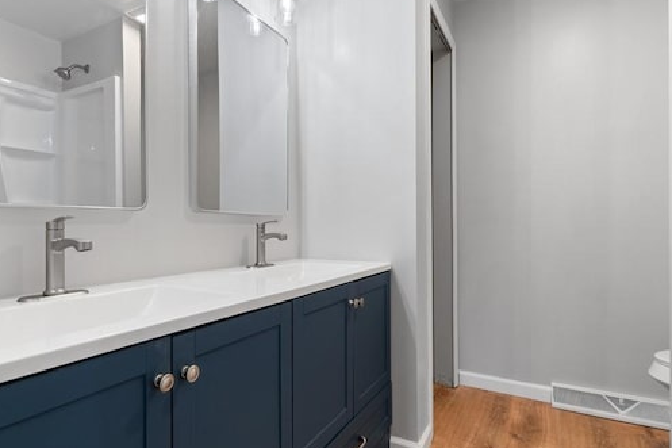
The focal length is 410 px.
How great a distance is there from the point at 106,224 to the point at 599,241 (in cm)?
246

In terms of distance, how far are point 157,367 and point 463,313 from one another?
2342 millimetres

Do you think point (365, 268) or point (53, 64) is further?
point (365, 268)

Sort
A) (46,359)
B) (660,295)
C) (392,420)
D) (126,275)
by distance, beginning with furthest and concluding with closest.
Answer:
(660,295)
(392,420)
(126,275)
(46,359)

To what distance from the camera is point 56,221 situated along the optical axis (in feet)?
3.26

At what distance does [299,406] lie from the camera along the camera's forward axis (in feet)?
3.87

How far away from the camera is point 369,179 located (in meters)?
1.94

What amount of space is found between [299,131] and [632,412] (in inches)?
89.5

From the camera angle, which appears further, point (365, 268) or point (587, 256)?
point (587, 256)

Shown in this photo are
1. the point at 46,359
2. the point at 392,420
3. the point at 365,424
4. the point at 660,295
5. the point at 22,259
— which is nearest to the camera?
the point at 46,359

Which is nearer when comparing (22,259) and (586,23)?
(22,259)

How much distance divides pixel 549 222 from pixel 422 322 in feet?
3.74

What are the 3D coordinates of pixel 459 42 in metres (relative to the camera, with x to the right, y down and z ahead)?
(0.80, -1.19, 2.76)

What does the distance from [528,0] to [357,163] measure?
63.0 inches

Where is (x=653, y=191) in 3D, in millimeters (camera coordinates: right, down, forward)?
(1668, -170, 2273)

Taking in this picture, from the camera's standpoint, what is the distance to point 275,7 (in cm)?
199

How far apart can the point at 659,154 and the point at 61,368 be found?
2.74 metres

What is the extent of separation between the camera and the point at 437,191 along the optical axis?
2736 millimetres

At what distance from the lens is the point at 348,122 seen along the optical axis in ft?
6.57

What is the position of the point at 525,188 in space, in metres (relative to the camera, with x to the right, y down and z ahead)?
(1.14, -0.21, 2.57)

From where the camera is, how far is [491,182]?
2.66m

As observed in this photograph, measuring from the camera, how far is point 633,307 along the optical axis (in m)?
2.32

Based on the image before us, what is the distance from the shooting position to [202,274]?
147 centimetres
